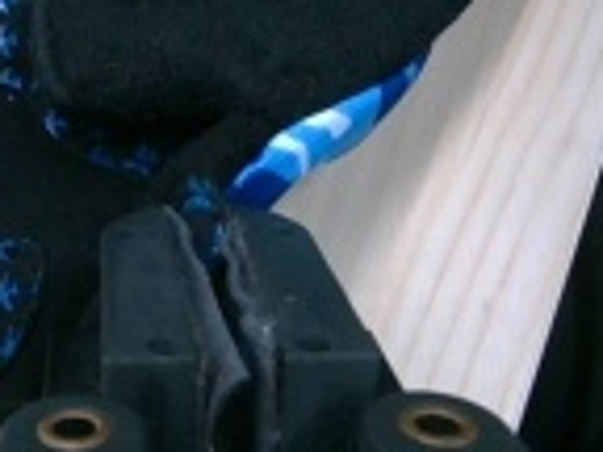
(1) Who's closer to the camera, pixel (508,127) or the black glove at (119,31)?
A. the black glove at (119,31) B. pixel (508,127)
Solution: A
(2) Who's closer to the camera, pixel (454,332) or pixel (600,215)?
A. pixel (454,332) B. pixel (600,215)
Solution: A
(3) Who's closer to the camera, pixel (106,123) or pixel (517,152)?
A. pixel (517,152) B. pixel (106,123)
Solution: B
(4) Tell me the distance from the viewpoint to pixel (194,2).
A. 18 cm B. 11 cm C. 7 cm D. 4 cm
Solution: B
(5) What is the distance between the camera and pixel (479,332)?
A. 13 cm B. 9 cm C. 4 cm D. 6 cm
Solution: A
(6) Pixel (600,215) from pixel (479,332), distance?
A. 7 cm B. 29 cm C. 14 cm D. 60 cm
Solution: C
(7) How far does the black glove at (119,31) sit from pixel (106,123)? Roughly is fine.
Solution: 1 cm.
